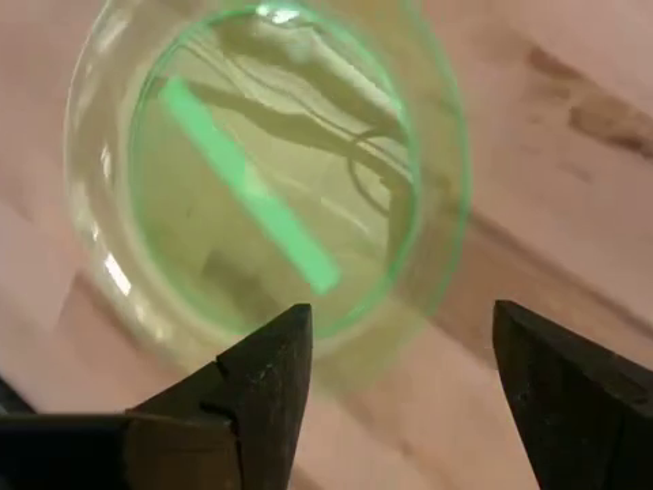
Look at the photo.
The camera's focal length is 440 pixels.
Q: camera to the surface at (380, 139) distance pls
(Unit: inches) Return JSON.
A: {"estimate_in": 5.7}
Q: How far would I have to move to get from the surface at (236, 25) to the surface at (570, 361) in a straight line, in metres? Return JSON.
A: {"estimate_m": 0.151}
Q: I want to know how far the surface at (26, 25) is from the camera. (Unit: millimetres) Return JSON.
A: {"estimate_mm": 200}
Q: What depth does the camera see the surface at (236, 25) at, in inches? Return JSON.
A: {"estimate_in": 6.3}
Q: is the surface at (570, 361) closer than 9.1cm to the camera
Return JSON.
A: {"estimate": true}
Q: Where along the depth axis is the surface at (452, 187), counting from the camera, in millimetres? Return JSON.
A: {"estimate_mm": 138}
